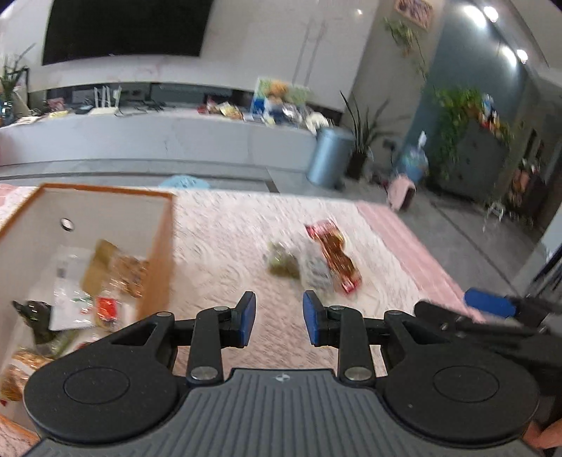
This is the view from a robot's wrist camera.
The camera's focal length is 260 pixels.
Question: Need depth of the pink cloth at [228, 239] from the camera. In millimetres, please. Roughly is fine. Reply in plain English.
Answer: It's about 456 millimeters away.

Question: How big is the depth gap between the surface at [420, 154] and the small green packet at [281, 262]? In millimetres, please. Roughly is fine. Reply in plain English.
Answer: 1756 millimeters, approximately.

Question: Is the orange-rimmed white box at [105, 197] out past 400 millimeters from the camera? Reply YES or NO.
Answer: NO.

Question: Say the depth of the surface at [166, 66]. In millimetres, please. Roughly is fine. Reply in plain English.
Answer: It's about 1383 millimeters away.

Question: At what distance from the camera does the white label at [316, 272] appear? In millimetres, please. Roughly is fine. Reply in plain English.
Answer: I'd say 371 millimeters.

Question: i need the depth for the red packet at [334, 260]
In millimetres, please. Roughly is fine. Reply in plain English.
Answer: Somewhere near 416 millimeters.

